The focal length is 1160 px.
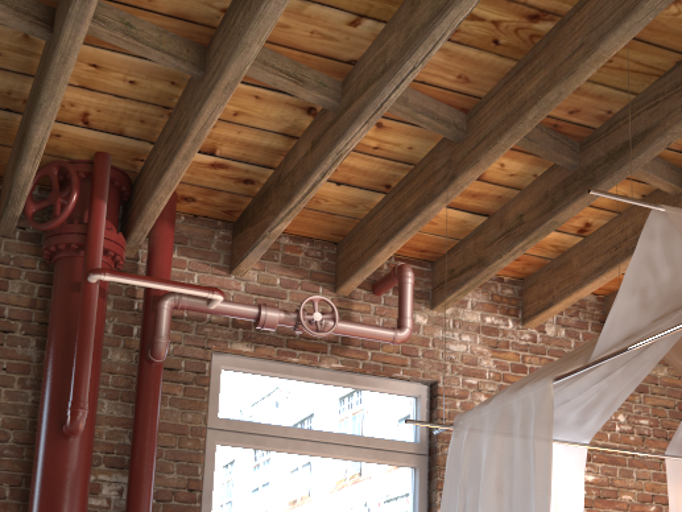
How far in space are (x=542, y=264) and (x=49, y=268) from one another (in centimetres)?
270

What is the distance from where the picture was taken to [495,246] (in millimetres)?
5940

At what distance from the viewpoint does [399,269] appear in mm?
6097

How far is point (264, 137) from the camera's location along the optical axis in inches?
212

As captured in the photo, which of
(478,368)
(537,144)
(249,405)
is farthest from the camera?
(478,368)

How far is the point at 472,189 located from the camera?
5795 millimetres

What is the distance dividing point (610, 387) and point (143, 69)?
2344mm

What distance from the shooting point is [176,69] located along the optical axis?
15.5ft

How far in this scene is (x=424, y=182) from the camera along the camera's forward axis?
17.9 ft

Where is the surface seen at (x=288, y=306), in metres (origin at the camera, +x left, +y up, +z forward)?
(0.28, -0.27, 6.17)

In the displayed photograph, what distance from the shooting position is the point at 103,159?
5.52 meters

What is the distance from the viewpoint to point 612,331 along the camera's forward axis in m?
4.22

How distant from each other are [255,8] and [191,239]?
2131mm

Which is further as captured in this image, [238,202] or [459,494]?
[238,202]

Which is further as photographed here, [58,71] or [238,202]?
[238,202]

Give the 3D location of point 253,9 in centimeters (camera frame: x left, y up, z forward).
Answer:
(30, 84, 416)

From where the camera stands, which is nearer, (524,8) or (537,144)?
(524,8)

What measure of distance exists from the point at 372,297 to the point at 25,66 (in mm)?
2297

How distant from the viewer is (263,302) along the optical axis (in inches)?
241

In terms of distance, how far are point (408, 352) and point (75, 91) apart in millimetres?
2311

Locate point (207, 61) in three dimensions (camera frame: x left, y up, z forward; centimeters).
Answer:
(52, 75, 470)

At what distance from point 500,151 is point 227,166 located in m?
1.41

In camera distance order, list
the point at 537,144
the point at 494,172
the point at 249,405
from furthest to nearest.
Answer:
the point at 249,405 → the point at 494,172 → the point at 537,144
